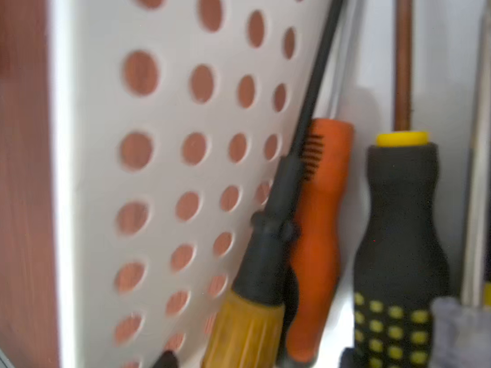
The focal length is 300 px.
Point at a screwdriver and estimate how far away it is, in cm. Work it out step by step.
Pixel: (315, 256)
Edge pixels: (304, 150), (350, 155)
Size in pixels = √((350 − 304)² + (155 − 150)²) = 46 px
Real size ≈ 1.5 cm
Distance = focal length × real size ÷ size in pixels = 300 × 1.5 ÷ 46 = 9.8 cm
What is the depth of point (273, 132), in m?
0.091
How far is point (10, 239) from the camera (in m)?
0.308
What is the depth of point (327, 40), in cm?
9.5
